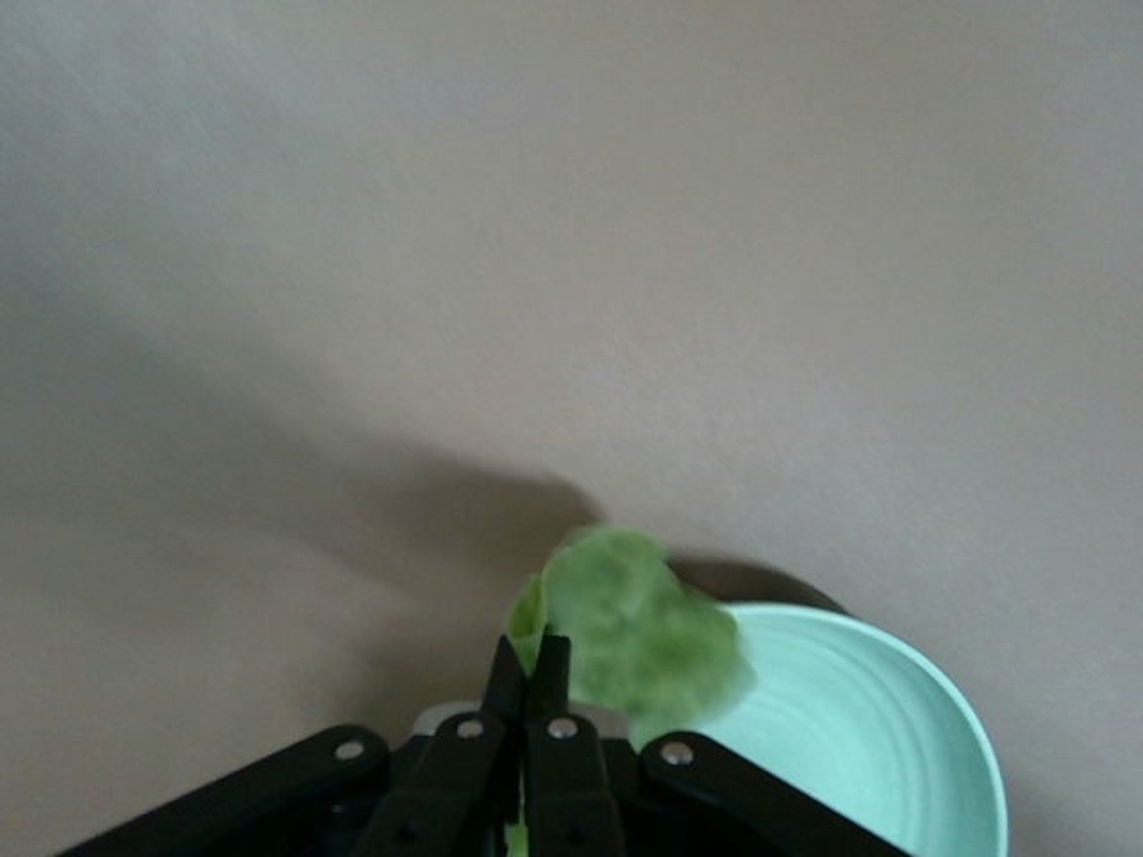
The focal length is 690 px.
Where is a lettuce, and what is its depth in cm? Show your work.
Location: (634, 625)
Edges: (546, 560), (704, 718)
Size in the image = sqrt((704 - 546)^2 + (718 - 560)^2) = 223 px
Real size ≈ 6.0 cm
Depth = focal length * real size / size in the image = 690 * 6.0 / 223 = 18.6 cm
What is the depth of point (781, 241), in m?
0.207
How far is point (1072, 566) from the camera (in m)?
0.243
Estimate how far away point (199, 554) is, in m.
0.188
